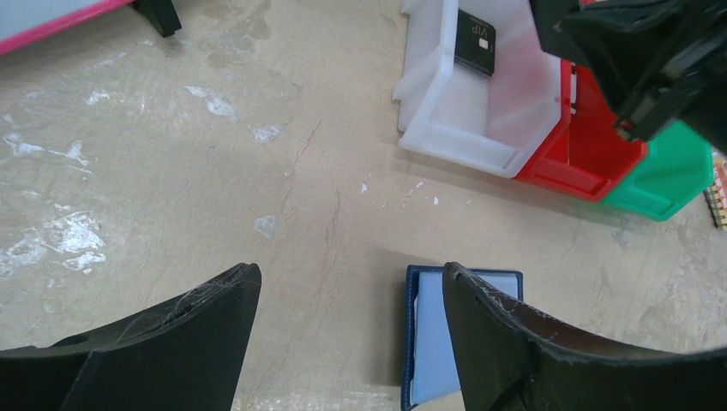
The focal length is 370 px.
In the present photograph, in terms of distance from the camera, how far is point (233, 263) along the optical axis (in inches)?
9.97

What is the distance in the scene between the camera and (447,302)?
14.1cm

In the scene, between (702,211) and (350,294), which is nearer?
(350,294)

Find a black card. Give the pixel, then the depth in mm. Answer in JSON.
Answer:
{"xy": [474, 43], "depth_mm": 363}

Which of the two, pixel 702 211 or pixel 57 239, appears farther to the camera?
pixel 702 211

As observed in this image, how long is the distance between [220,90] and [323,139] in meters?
0.083

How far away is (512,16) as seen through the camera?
0.361 m

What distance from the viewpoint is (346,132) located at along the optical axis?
0.304 metres

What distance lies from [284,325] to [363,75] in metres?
0.214

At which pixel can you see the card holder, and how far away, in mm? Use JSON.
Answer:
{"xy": [429, 342], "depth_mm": 277}

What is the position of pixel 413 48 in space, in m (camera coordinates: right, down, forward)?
(0.039, -0.140, 0.320)

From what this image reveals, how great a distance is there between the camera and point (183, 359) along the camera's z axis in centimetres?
8.7

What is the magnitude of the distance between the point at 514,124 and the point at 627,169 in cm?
13.0

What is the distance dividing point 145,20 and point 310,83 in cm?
12.0

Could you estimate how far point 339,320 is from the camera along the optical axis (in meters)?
0.280

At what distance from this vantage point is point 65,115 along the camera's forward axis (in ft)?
0.733

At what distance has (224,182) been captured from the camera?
0.258m

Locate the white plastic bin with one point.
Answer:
(463, 128)

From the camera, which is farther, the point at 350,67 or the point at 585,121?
the point at 585,121

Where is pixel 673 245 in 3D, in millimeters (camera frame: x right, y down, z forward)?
(407, 49, 487)
